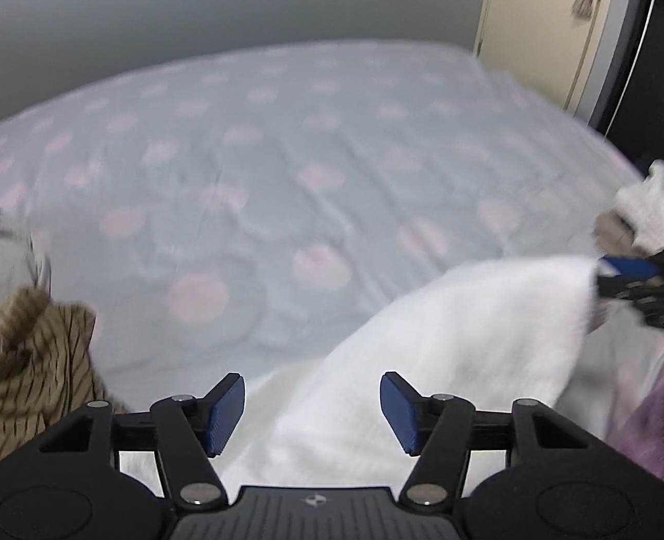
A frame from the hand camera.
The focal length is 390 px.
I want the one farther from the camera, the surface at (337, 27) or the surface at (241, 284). The surface at (337, 27).
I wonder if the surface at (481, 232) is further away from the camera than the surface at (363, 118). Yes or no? No.
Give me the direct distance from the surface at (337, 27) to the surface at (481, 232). 135.6 cm.
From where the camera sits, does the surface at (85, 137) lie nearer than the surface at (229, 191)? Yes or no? No.
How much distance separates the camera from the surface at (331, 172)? 55.1 cm.
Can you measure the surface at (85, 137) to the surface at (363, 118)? 53.9 cm.
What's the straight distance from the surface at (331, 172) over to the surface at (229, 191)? 14.7 cm.
